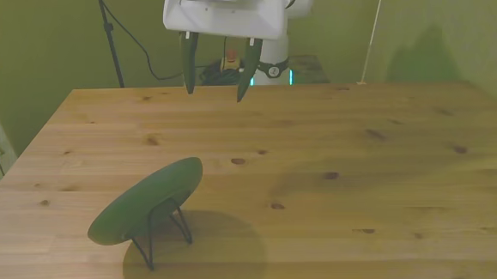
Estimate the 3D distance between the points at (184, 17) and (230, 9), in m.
0.077
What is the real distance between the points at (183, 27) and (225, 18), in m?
0.076
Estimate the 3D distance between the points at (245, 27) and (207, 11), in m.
0.068
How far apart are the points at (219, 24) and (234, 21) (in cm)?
2.5
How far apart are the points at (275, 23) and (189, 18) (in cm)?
14.0
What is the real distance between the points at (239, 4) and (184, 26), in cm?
9.4
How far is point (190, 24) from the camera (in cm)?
52.7
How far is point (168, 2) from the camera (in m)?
0.534
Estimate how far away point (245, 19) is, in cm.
49.2
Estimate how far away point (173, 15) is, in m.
0.536
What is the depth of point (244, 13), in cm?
49.3
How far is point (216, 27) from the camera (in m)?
0.511
